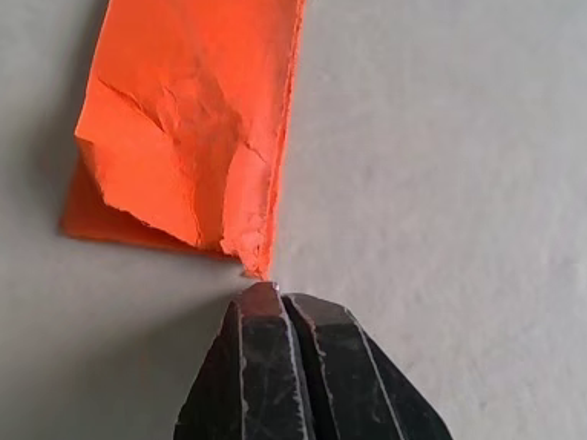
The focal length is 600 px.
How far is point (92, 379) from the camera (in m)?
0.099
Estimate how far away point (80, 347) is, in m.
0.100
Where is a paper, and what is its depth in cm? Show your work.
Location: (186, 112)
Edge pixels: (97, 49), (294, 75)
Apparent size = √((294 - 97)² + (75 - 49)²) = 199 px
Actual size ≈ 3.7 cm
Depth = focal length · actual size / apparent size = 600 · 3.7 / 199 = 11.2 cm
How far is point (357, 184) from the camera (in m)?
0.112
